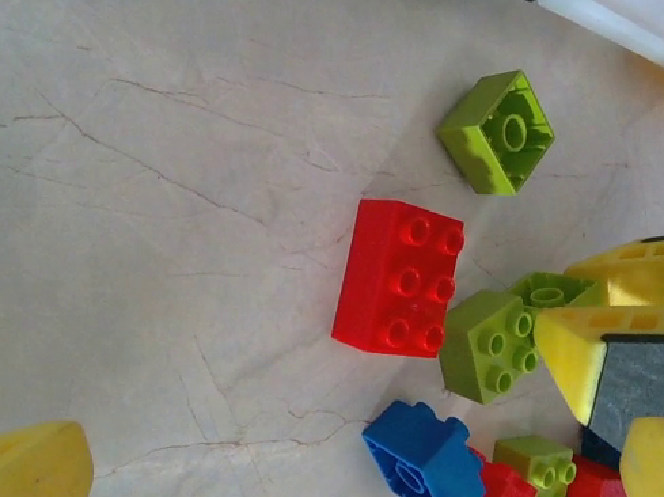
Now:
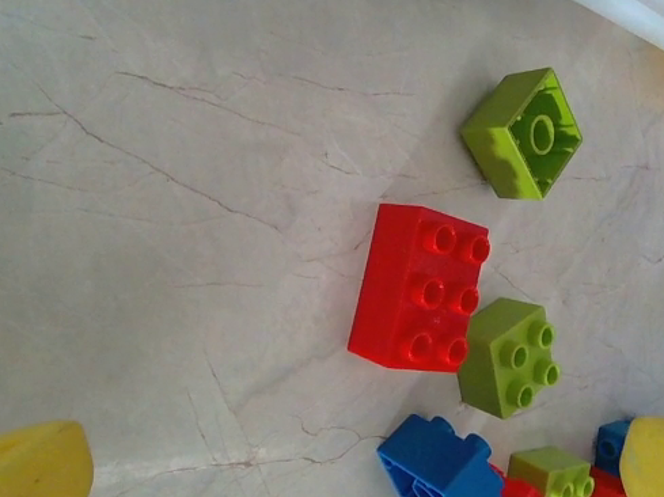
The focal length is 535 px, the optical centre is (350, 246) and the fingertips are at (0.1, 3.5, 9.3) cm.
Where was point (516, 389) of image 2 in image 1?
[495, 375]
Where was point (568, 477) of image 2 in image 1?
[550, 462]
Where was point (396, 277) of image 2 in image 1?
[374, 268]
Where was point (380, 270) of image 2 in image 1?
[361, 262]
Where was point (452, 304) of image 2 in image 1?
[428, 293]
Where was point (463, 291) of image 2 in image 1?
[439, 280]
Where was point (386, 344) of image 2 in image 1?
[365, 330]
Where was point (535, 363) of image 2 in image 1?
[513, 350]
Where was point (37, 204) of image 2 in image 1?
[39, 199]
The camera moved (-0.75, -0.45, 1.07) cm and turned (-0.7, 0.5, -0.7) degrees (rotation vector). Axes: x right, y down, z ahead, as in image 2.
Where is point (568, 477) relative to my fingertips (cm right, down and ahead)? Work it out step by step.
In image 1: (550, 462)
Lens distortion: small
Without the rotation = (550, 462) rotated by (0.7, -0.5, 0.7) degrees = (541, 456)
Shift in x = 541 - 568 = -27 px
Pixels from centre = 541 - 350 = 191 px
Depth = (focal length * move right - pixels from centre * move ahead) / shift = (535 * (-0.75) - 191 * 1.07) / (-27) = (-401.25 - 204.37) / (-27) = -605.62 / (-27) = 22.4 cm
Right of the camera = (x - centre x) * depth / focal length = (568 - 350) * 22.4 / 535 = 9.1 cm
Down from the camera = (y - centre y) * depth / focal length = (477 - 246) * 22.4 / 535 = 9.7 cm
From the fingertips = (right, down, depth) - fingertips = (9.1, 9.7, 22.4) - (0.1, 3.5, 9.3) = (9.0, 6.2, 13.1) cm
Between the fingers? no
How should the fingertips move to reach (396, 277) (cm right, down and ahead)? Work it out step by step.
In image 1: (374, 268)
Lens distortion: small
Without the rotation = (374, 268) rotated by (0.7, -0.5, 0.7) degrees = (369, 262)
Shift in x = 369 - 396 = -27 px
Pixels from centre = 369 - 350 = 19 px
Depth = (focal length * move right - pixels from centre * move ahead) / shift = (535 * (-0.75) - 19 * 1.07) / (-27) = (-401.25 - 20.33) / (-27) = -421.58 / (-27) = 15.6 cm
Right of the camera = (x - centre x) * depth / focal length = (396 - 350) * 15.6 / 535 = 1.3 cm
Down from the camera = (y - centre y) * depth / focal length = (277 - 246) * 15.6 / 535 = 0.9 cm
From the fingertips = (right, down, depth) - fingertips = (1.3, 0.9, 15.6) - (0.1, 3.5, 9.3) = (1.2, -2.6, 6.3) cm
Between the fingers? no
